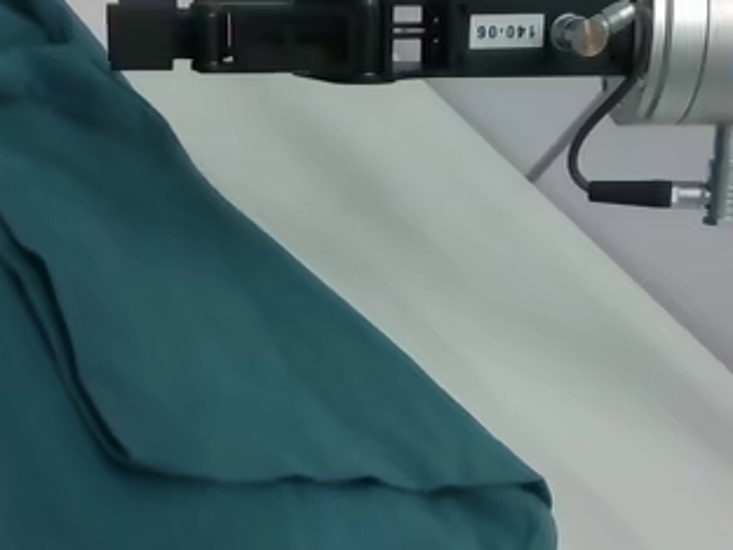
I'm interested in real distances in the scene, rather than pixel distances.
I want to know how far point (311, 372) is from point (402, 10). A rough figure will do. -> 126 millimetres
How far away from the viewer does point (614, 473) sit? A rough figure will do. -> 602 millimetres
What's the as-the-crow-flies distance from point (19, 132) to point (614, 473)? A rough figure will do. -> 283 millimetres
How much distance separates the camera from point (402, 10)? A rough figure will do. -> 439 millimetres
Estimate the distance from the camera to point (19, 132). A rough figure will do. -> 480 millimetres
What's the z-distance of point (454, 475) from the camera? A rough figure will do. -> 489 millimetres
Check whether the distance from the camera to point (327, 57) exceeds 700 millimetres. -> no
